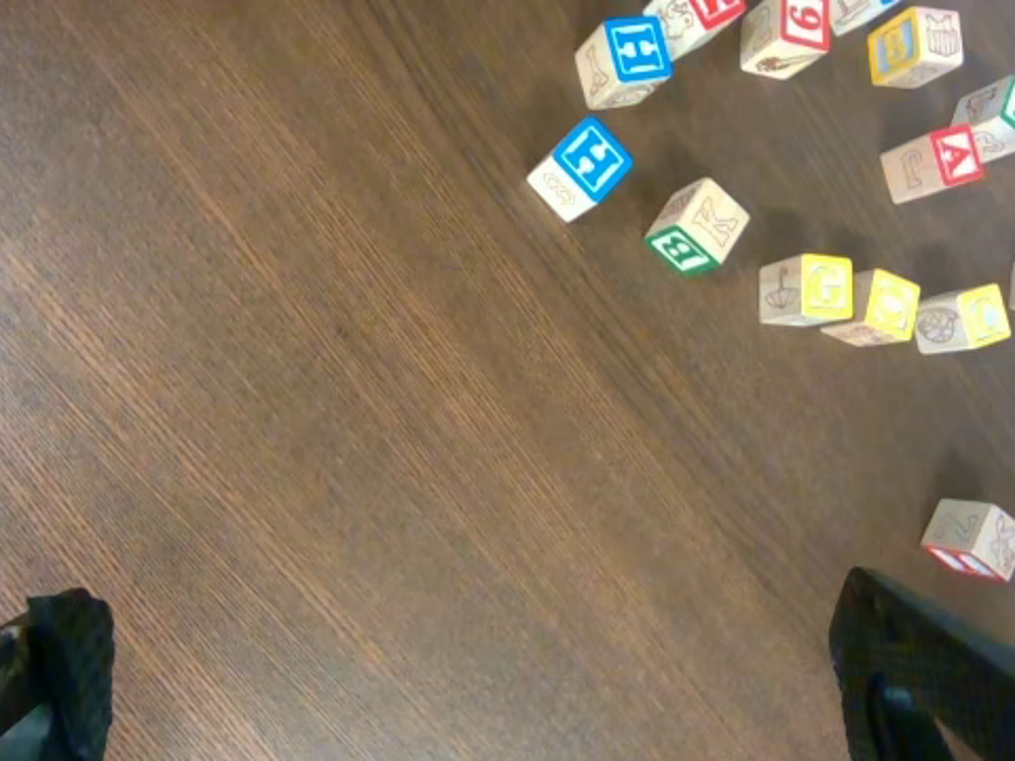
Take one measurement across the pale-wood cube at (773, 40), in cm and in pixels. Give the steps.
Physical size ≈ 4.1 cm
Edges: (743, 40), (829, 40)
Apparent size = 829 - 743 = 86 px
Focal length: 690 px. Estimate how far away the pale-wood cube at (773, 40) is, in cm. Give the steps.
Depth = focal length * physical size / apparent size = 690 * 4.1 / 86 = 32.9 cm
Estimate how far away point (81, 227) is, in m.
0.28
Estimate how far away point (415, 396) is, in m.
0.31
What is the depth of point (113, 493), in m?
0.27
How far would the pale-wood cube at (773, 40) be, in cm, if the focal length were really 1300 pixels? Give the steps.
Depth = focal length * physical size / apparent size = 1300 * 4.1 / 86 = 62.0 cm
